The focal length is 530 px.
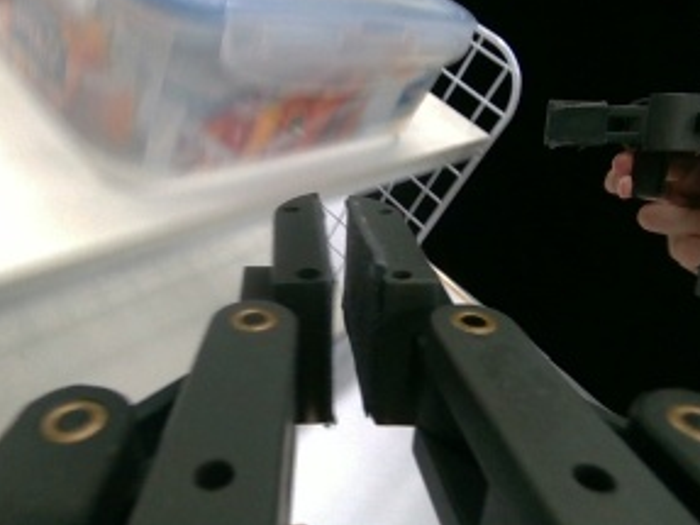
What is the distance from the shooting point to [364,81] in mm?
212

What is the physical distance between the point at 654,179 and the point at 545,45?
920mm

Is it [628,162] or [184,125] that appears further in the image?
[628,162]

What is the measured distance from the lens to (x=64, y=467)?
50mm

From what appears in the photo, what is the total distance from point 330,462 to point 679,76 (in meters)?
0.98

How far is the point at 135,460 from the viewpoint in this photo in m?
0.06

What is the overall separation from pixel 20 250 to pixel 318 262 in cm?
8.8

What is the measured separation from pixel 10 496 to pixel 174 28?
0.385ft

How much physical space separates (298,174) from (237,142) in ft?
0.13

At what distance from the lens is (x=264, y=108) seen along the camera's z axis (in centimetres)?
17.7

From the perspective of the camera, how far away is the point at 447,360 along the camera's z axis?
73 millimetres

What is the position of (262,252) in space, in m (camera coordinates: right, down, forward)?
(-0.080, -0.009, 0.469)

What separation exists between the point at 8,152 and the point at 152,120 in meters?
0.05

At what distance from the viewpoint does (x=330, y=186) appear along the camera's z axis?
226 mm

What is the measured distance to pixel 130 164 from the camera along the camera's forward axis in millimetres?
160

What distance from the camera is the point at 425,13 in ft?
0.70

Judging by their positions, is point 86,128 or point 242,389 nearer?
point 242,389

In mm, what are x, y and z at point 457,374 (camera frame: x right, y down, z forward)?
(13, 14, 69)

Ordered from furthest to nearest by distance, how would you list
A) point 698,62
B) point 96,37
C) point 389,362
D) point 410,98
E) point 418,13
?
point 698,62
point 410,98
point 418,13
point 96,37
point 389,362

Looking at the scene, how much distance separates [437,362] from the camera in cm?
7.6

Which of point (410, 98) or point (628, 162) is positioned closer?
point (410, 98)

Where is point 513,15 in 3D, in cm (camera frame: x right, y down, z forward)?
(34.2, -52.1, 114.1)

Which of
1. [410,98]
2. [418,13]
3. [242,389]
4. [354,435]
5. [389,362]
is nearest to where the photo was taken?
[242,389]
